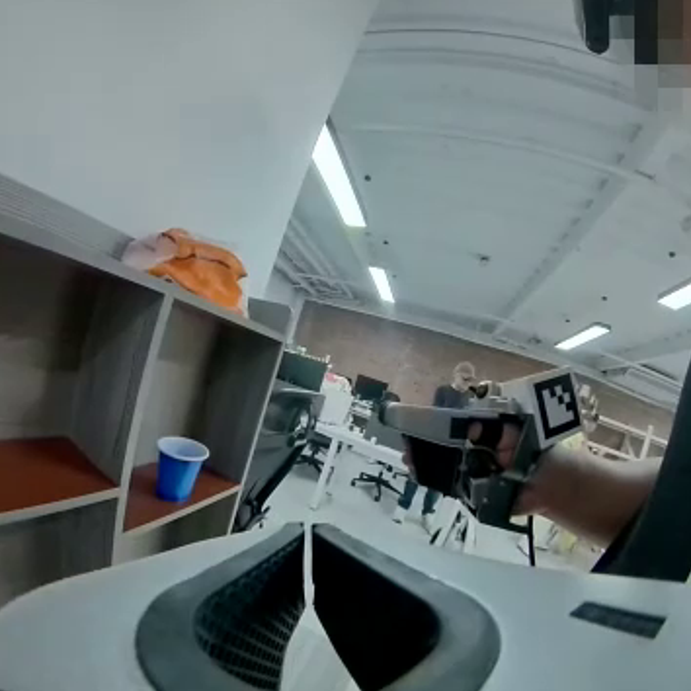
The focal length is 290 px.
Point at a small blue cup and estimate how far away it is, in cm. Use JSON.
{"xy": [178, 467], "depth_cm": 37.4}
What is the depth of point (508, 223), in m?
2.105
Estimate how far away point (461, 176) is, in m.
1.827
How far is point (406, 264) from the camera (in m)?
3.633
